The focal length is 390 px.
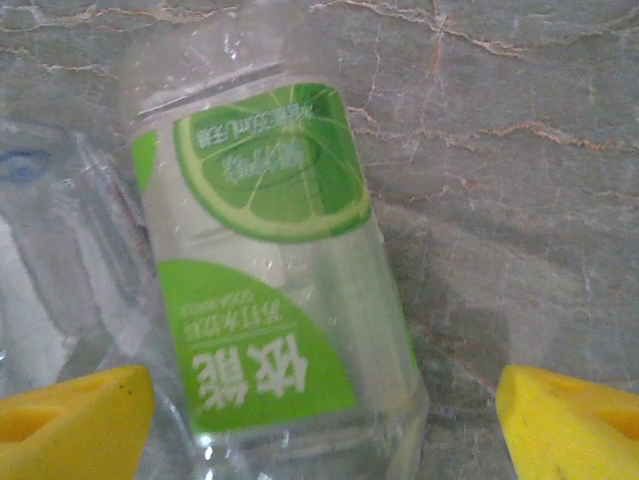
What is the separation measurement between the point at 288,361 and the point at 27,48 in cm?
18.1

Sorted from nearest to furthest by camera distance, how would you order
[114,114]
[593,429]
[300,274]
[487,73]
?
[593,429] < [300,274] < [487,73] < [114,114]

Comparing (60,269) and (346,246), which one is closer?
(346,246)

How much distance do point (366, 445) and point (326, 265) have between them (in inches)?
1.56

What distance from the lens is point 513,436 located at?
0.087 metres

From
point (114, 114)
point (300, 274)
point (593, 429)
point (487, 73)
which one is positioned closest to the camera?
point (593, 429)

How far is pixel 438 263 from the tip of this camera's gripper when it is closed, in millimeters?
62

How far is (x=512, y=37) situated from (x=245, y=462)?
0.152 meters

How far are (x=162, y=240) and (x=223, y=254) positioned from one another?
0.018m

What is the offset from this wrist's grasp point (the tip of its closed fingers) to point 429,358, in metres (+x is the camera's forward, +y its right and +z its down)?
(0.039, 0.036, 0.006)

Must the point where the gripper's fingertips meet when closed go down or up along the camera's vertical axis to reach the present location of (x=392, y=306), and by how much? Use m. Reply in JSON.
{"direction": "up", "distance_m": 0.019}

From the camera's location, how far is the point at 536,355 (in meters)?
0.127

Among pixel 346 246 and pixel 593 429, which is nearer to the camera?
pixel 593 429

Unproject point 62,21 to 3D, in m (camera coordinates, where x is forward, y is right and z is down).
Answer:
(0.164, -0.110, -0.091)

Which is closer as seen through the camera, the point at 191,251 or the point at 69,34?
the point at 191,251

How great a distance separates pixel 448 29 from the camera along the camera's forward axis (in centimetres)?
13.7

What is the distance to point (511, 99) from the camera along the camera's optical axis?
5.20 inches

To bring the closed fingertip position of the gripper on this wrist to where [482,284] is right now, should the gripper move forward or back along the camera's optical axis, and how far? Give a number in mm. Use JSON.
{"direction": "forward", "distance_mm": 37}

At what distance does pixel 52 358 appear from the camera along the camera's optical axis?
15.6cm

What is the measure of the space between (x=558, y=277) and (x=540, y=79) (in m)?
0.067

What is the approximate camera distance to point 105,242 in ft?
0.509

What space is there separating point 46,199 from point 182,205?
110mm

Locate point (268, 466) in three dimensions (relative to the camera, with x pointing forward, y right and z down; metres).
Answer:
(0.085, -0.012, 0.051)

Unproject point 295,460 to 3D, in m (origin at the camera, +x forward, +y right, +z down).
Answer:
(0.084, -0.006, 0.049)

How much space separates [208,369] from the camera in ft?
0.282

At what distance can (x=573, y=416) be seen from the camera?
0.066 m

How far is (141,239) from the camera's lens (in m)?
0.152
